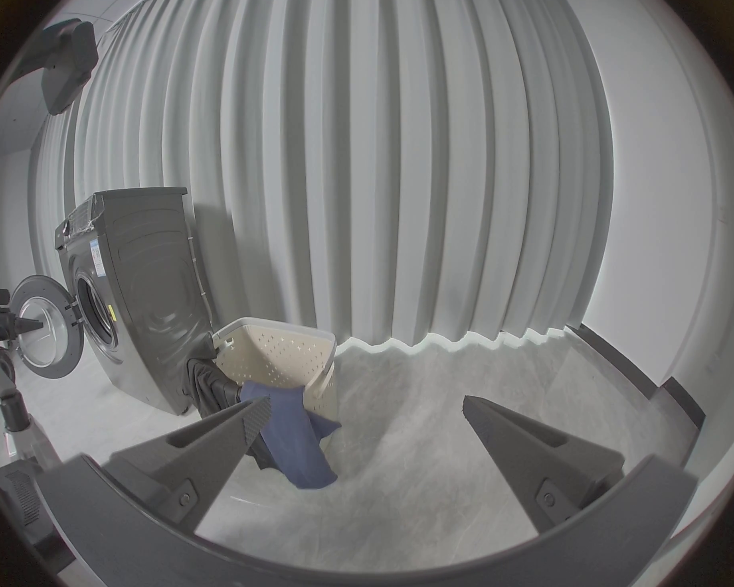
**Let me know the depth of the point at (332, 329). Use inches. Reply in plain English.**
Seen from the camera, the point at (332, 329) lies at a depth of 39.3 in.

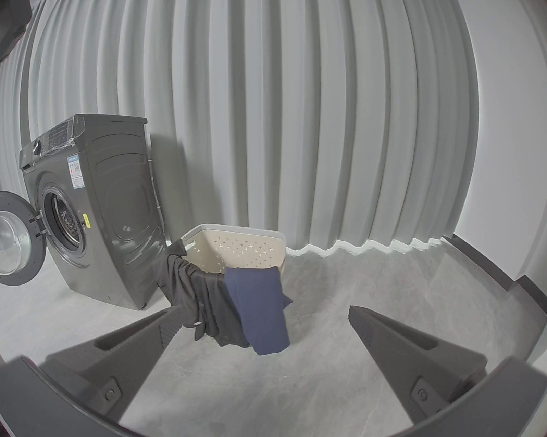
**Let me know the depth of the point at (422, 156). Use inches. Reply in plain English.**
Seen from the camera, the point at (422, 156) lies at a depth of 35.9 in.

